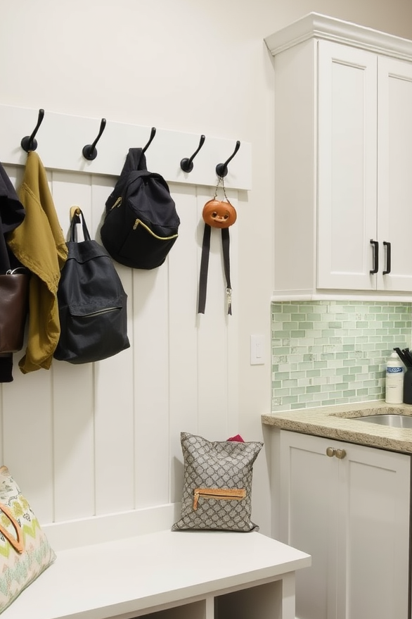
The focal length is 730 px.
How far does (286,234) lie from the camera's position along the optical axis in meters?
2.79

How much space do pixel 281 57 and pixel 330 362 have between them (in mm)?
1214

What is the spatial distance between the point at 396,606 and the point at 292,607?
1.11ft

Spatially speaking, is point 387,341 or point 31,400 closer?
point 31,400

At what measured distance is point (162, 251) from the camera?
240 cm

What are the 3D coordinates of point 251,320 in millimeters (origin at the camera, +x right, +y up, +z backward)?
(176, -43, -2808)

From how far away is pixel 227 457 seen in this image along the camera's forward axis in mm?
2498

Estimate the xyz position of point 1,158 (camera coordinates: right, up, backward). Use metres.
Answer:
(-0.61, 0.45, -2.24)

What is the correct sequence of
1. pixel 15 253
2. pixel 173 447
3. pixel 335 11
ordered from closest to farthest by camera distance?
1. pixel 15 253
2. pixel 173 447
3. pixel 335 11

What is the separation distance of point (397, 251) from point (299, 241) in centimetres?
42

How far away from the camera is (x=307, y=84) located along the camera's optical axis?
2698 millimetres

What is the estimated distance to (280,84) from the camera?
2.84 metres

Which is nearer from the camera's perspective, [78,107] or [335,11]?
[78,107]

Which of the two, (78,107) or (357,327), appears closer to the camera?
(78,107)

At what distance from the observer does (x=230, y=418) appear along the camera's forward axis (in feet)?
8.93

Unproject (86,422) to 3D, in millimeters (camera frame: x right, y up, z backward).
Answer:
(-397, -376, -2391)

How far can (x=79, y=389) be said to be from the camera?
238 centimetres

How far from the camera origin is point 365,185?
9.09 ft

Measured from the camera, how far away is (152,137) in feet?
8.14

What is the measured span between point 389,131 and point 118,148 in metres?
1.07

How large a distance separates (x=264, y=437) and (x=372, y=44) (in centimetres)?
154

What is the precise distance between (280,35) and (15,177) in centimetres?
118

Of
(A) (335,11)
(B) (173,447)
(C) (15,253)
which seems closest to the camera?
(C) (15,253)
